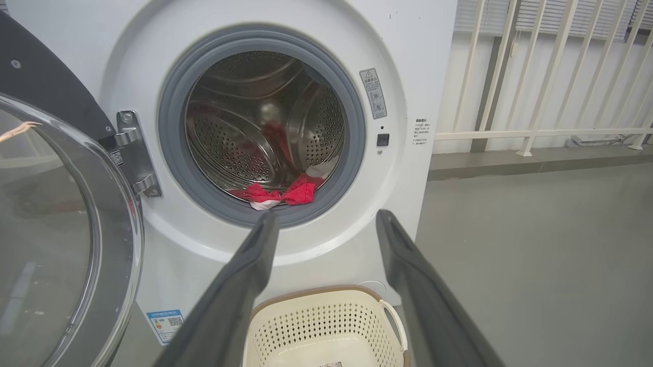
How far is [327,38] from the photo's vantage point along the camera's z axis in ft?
1.212

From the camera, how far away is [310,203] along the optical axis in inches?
20.38

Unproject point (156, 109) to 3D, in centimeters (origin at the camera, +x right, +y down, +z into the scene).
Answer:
(-25.8, -13.3, 37.1)

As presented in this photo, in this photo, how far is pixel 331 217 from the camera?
0.513 meters

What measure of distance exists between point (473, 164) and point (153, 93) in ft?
5.360

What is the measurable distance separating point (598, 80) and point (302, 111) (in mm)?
1927

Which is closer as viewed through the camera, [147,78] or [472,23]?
[147,78]

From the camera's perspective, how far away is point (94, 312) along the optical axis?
10.98 inches

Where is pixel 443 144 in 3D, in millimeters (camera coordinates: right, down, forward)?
(803, -361, 1699)

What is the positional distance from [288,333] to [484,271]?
0.658 m

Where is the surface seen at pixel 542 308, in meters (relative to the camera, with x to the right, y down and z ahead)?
(0.608, 0.313, 0.675)

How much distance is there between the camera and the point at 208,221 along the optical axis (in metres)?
0.466

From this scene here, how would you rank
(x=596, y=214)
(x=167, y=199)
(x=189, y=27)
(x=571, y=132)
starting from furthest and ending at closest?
(x=571, y=132) > (x=596, y=214) > (x=167, y=199) > (x=189, y=27)

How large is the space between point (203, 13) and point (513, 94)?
1.768 metres

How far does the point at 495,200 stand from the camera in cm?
125.0

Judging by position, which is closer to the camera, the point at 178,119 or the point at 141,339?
the point at 178,119

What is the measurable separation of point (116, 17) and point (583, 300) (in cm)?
121.6

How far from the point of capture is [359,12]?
347 mm

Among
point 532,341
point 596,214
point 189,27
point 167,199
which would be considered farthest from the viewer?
point 596,214

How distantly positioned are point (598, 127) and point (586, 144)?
134mm

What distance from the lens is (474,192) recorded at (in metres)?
1.327

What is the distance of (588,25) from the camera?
4.086 feet
